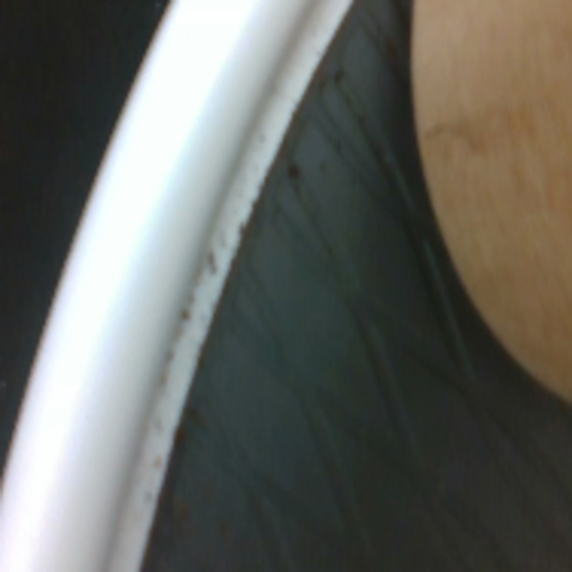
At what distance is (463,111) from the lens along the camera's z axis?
73 millimetres

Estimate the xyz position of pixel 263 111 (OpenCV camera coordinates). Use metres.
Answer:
(-0.003, -0.014, 0.092)

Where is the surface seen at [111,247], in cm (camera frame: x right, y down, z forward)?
(-2.0, -0.3, 8.7)

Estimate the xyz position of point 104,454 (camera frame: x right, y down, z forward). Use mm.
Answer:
(-21, 13, 87)

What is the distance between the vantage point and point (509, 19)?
0.062 meters

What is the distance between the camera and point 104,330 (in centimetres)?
8.7

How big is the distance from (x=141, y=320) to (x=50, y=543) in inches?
0.76

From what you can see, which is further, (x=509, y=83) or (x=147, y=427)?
(x=147, y=427)

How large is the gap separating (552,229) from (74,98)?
0.759ft

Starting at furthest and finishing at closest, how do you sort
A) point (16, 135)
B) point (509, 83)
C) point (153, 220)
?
1. point (16, 135)
2. point (153, 220)
3. point (509, 83)

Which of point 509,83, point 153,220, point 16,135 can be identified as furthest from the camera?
point 16,135

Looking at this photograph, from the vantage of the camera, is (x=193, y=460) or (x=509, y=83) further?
(x=193, y=460)

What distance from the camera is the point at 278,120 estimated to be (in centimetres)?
9.4

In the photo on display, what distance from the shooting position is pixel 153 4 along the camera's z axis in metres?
0.273

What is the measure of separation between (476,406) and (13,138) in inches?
8.24

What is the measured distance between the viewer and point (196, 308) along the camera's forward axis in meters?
0.092

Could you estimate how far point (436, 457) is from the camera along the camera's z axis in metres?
0.099

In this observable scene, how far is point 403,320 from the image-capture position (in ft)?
0.322

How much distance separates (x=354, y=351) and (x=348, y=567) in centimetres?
1.9

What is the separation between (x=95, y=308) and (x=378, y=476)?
39 mm

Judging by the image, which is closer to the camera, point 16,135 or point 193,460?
point 193,460

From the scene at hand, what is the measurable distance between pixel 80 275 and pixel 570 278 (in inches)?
2.15

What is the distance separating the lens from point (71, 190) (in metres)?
0.267
